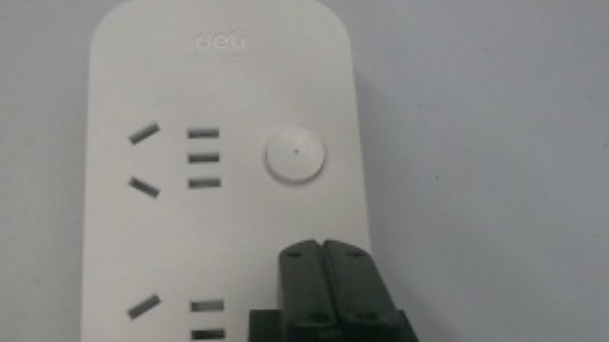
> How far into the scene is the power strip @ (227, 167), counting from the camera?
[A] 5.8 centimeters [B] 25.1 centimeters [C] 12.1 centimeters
[C] 12.1 centimeters
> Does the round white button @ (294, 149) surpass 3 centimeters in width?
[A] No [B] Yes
[A] No
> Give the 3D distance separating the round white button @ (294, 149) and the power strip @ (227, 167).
1.7 centimeters
